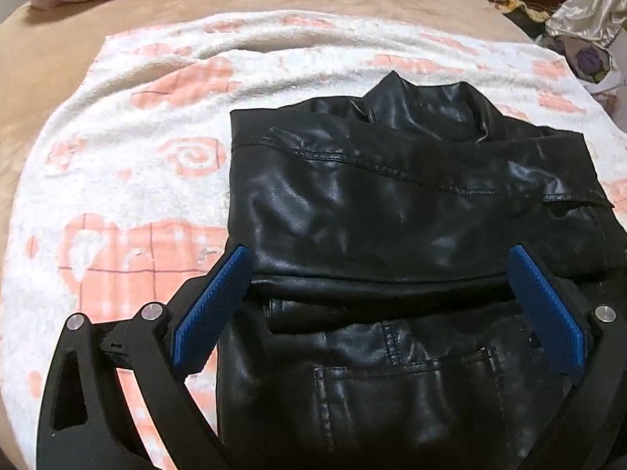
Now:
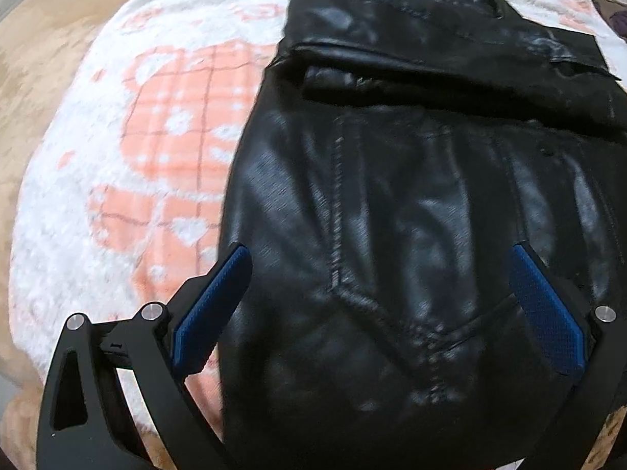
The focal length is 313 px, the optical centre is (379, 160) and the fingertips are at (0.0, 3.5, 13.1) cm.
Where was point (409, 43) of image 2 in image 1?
[386, 228]
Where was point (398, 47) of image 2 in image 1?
[374, 243]
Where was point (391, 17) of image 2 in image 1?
[362, 189]
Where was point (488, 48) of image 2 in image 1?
[477, 204]
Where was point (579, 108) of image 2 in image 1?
[574, 270]
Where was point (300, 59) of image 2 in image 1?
[258, 292]
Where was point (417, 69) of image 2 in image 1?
[401, 293]
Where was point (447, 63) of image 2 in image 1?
[433, 255]
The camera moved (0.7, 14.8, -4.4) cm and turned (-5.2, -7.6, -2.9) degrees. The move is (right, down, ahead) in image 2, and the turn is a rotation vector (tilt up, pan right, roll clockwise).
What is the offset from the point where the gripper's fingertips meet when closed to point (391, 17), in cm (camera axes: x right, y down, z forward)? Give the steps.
Match in image 1: (362, 189)
Lens distortion: too large to triangulate
Depth ≈ 30.2 cm
Right of the camera ≈ 1.3 cm
Down from the camera ≈ -14.9 cm
Offset = (right, down, depth) − fingertips = (1.3, -14.9, 30.2) − (0.0, 3.5, 13.1) = (1.3, -18.4, 17.1) cm
Between the fingers? no
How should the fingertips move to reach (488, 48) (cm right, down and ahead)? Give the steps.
Match in image 1: (477, 204)
Lens distortion: too large to triangulate
Depth ≈ 30.7 cm
Right of the camera ≈ 11.8 cm
Down from the camera ≈ -12.1 cm
Offset = (right, down, depth) − fingertips = (11.8, -12.1, 30.7) − (0.0, 3.5, 13.1) = (11.8, -15.6, 17.6) cm
Between the fingers? no
